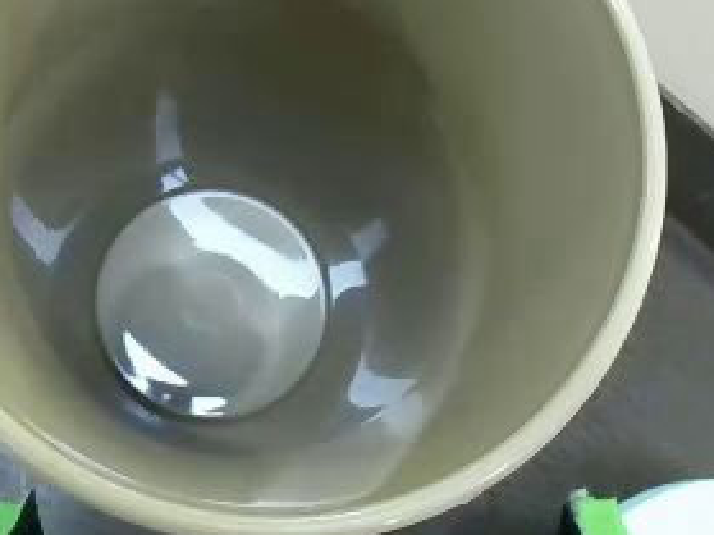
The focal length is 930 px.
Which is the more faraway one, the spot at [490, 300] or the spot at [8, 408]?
spot at [490, 300]
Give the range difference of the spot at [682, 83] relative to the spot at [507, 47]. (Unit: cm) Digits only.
16.7
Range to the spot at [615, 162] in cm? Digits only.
10.7
